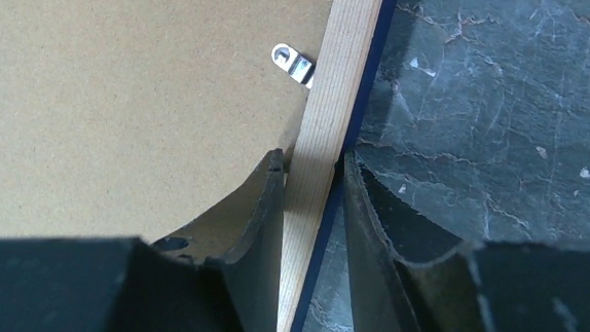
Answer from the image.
**Question:** how far is the small metal clip off the gripper centerline, left or right?
**Answer:** 8mm left

**Question:** how far till the fingertips are even with the small metal clip
**Answer:** 25mm

